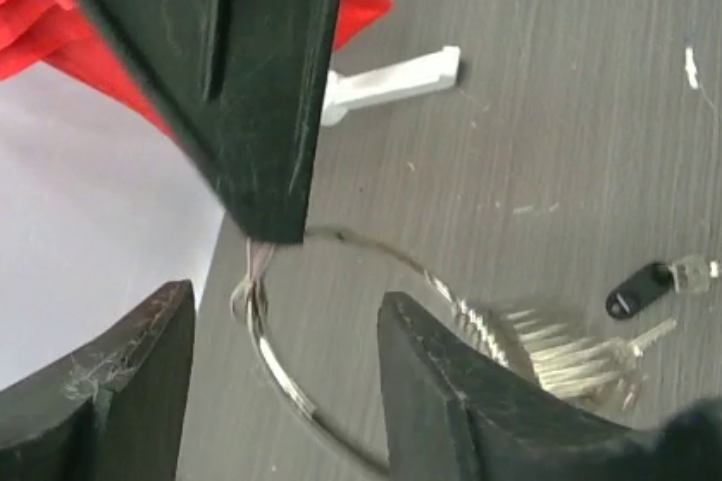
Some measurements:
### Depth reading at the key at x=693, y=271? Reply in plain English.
I'd estimate 16 inches.

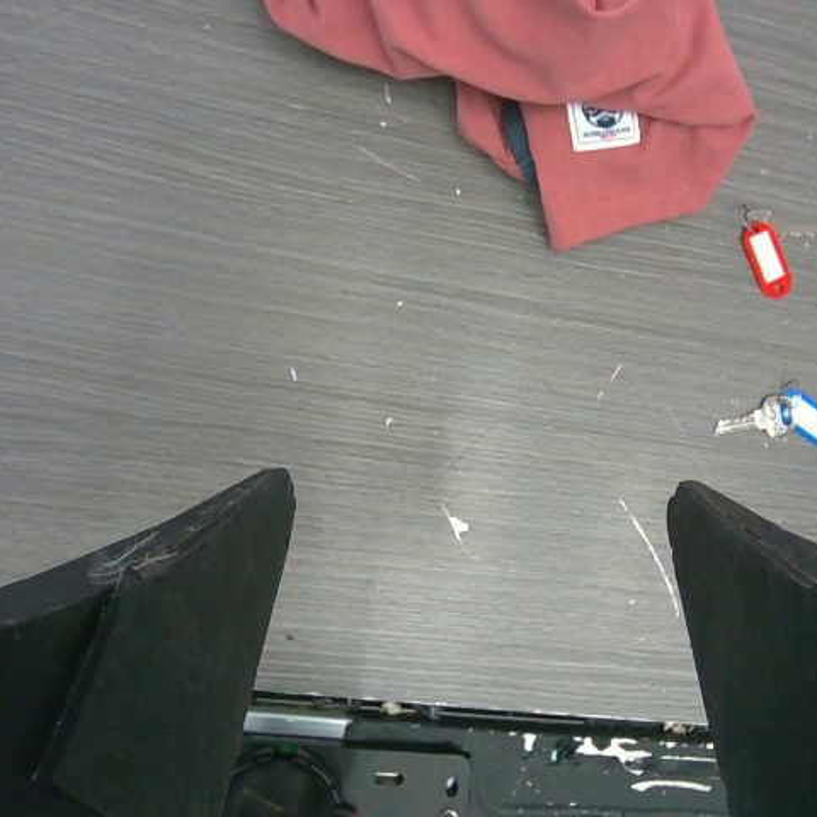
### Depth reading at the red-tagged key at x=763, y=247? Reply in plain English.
I'd estimate 16 inches.

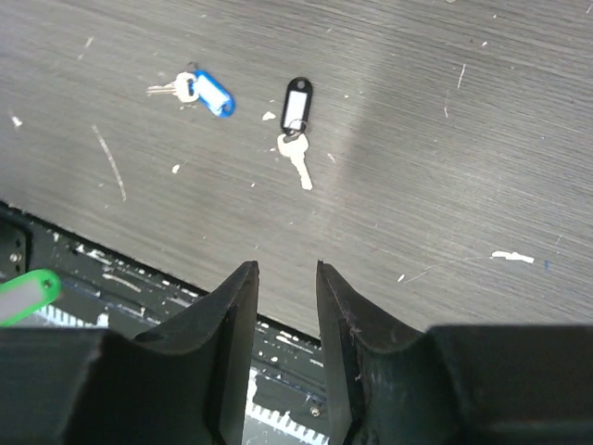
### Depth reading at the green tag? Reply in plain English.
I'd estimate 7 inches.

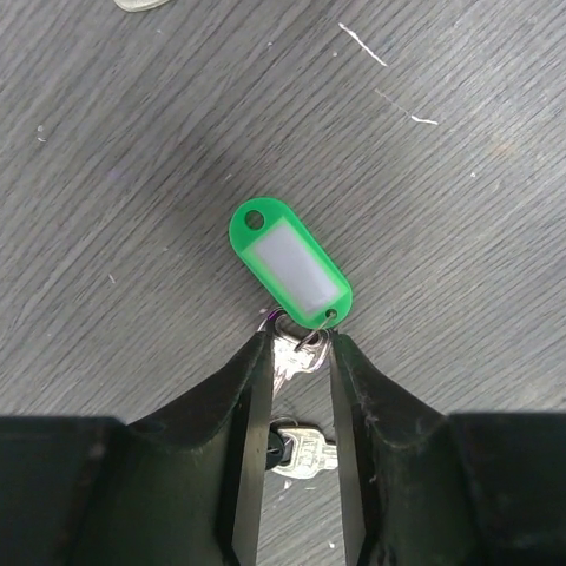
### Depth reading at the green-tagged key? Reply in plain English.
I'd estimate 6 inches.

